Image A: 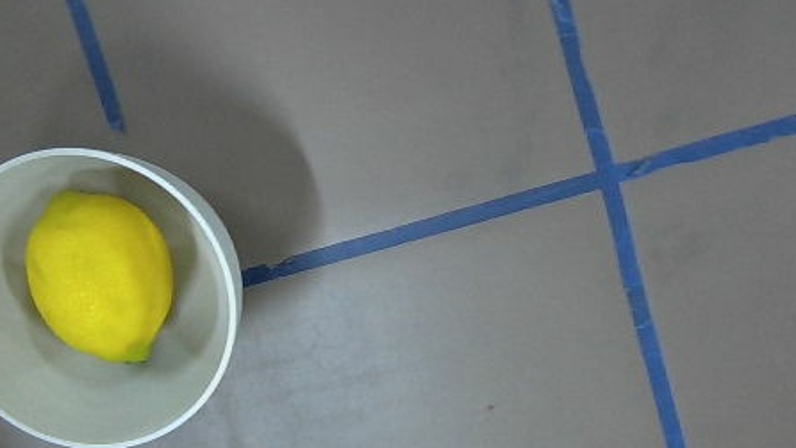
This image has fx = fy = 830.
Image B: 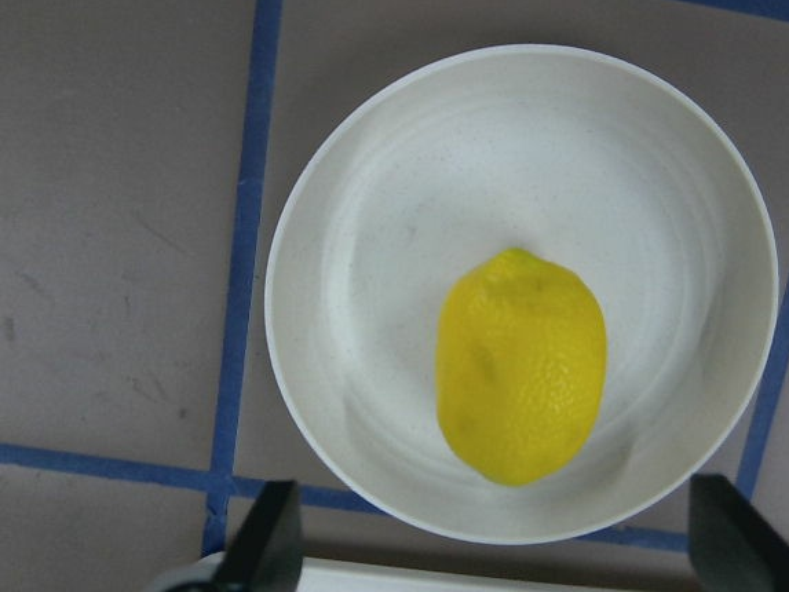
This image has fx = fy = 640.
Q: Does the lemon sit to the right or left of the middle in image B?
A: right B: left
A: A: right
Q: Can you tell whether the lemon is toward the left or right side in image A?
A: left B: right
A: A: left
